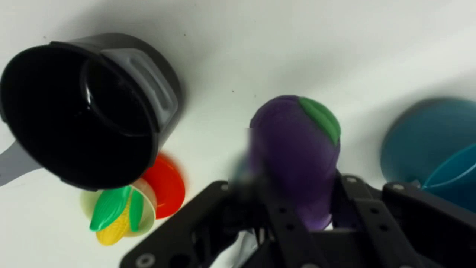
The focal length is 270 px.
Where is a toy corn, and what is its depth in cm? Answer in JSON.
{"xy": [117, 219], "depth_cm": 27.8}
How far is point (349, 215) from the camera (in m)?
0.109
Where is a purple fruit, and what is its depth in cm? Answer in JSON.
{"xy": [294, 130], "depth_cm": 14.1}
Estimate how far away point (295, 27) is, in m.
0.234
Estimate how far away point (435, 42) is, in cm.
23.4
